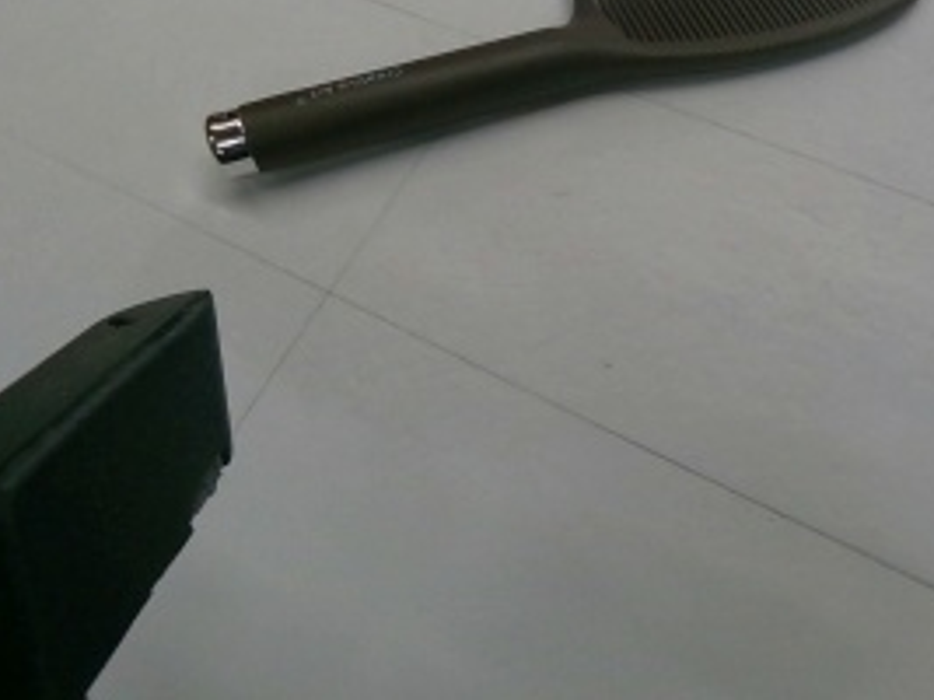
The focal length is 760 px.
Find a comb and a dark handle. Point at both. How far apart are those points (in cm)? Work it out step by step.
Comb: pixel (729, 5), depth ~ 22.5 cm
Dark handle: pixel (393, 106), depth ~ 20.5 cm
Offset in the image plane ~ 10.2 cm
Depth offset = 22.5 - 20.5 = 2.0 cm
Distance = sqrt(offset in the image plane**2 + depth offset**2) = sqrt(10.2**2 + 2.0**2) = 10.4 cm
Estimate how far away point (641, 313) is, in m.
0.19
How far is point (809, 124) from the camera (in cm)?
21.2
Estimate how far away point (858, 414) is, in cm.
17.7
